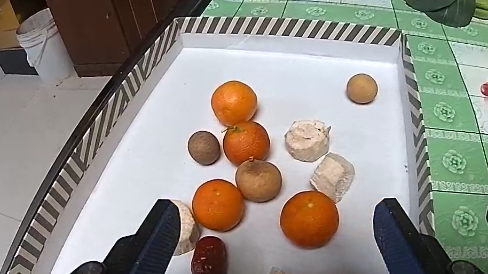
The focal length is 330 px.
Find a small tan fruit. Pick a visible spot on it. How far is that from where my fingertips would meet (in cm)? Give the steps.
Where the fingertips would meet: at (275, 202), depth ≈ 13.1 cm
Small tan fruit: at (258, 177), depth ≈ 19.1 cm
Forward = object depth − fingertip depth = 19.1 − 13.1 = 6.0 cm
Right of the fingertips ≈ -1.0 cm
Down from the fingertips ≈ 0.1 cm
Straight-line distance = √(forward² + right² + down²) = √(6.0² + (-1.0)² + 0.1²) = 6.1 cm
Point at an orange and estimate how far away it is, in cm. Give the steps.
Location: (308, 216)
Edge pixels: (292, 241), (327, 195)
Size in pixels = √((327 − 292)² + (241 − 195)²) = 58 px
True size ≈ 3.1 cm
Depth = focal length × true size ÷ size in pixels = 330 × 3.1 ÷ 58 = 17.6 cm
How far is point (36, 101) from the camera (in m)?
1.48
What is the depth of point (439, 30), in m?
0.34
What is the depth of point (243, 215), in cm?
19.7
